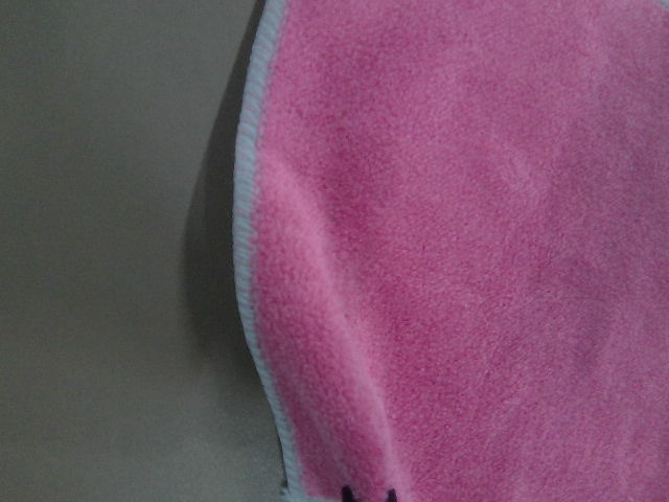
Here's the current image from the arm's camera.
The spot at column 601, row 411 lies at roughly 0.203 m from the camera.
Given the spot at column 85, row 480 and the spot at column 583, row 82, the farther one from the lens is the spot at column 583, row 82.
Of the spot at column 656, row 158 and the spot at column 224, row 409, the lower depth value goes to the spot at column 224, row 409.
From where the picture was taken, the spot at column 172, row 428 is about 0.153 m away.
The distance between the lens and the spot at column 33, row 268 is 0.140 m.
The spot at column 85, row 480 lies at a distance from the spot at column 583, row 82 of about 0.225 m.
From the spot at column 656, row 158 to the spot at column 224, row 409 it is 0.199 m.
